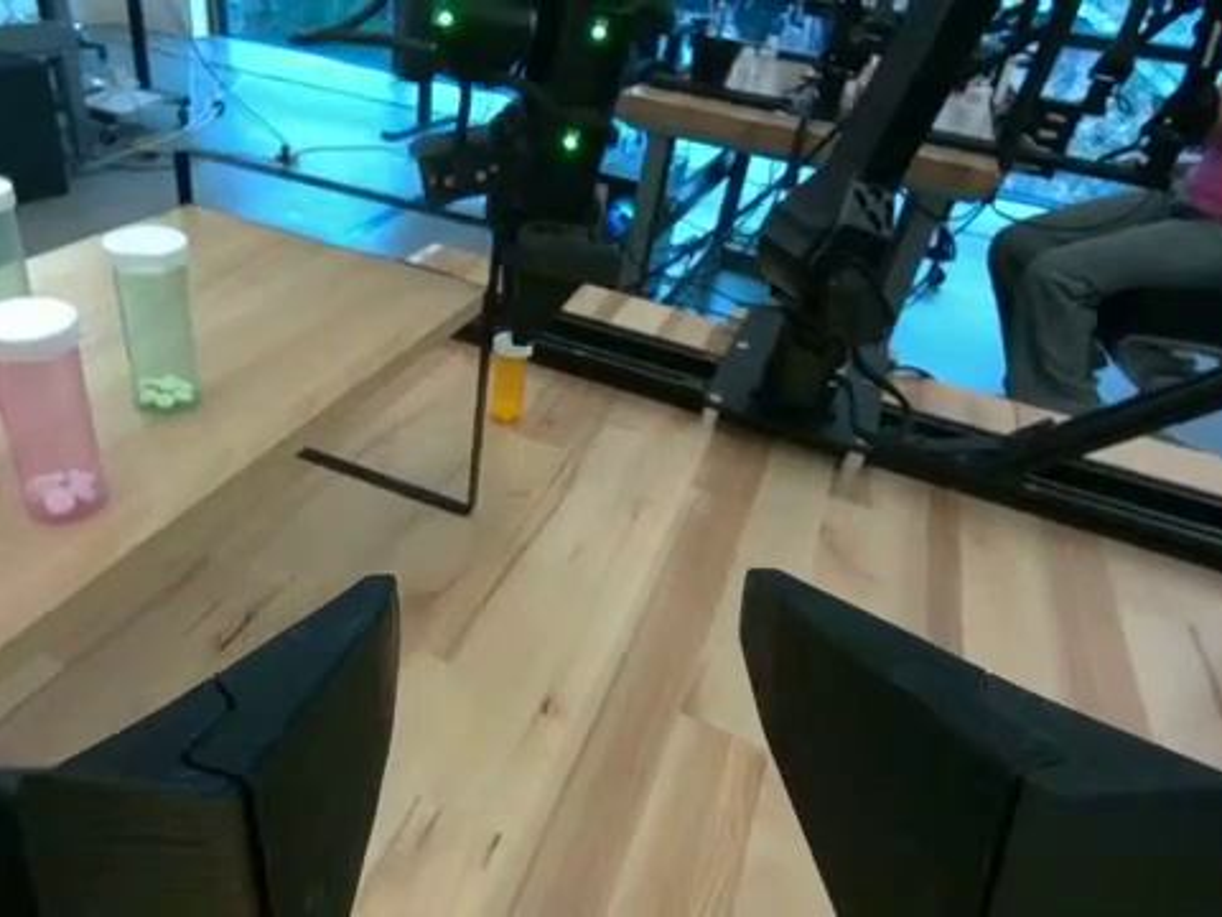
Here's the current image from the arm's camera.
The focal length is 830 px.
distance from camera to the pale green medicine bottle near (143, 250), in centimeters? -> 27.0
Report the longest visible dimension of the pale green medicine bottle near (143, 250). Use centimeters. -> 6.5
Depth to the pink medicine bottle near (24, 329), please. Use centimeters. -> 21.5
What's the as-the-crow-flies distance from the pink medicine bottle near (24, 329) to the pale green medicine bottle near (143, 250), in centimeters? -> 6.5
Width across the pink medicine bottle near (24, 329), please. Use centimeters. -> 2.3
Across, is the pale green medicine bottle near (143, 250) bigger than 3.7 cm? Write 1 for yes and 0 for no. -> 0
